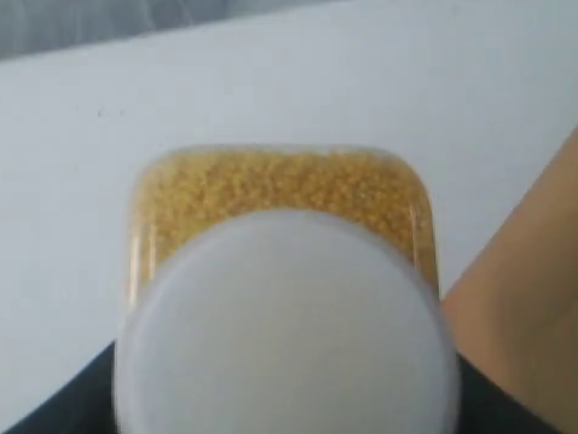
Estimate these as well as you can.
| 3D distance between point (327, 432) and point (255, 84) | 47.3 centimetres |
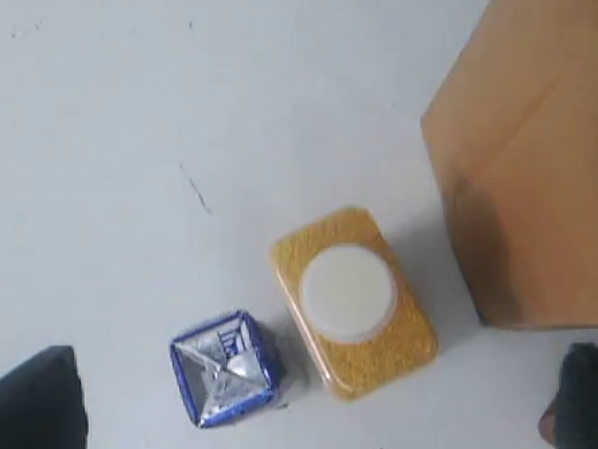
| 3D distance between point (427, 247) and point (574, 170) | 21.0 centimetres |
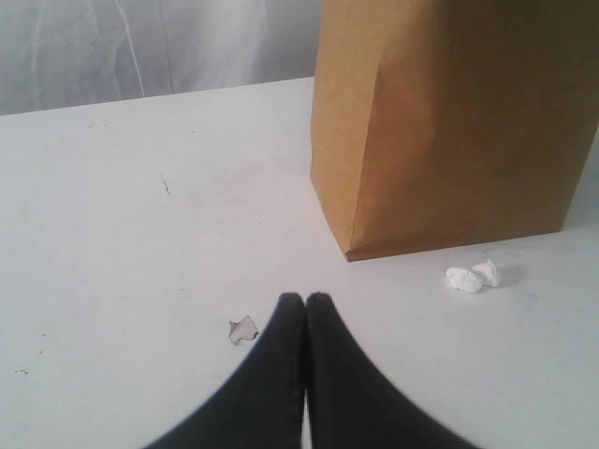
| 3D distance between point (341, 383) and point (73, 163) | 52.6 centimetres |
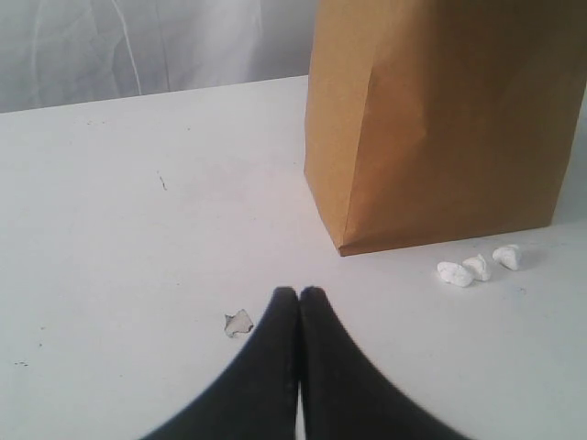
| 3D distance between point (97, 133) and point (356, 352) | 57.0 centimetres |
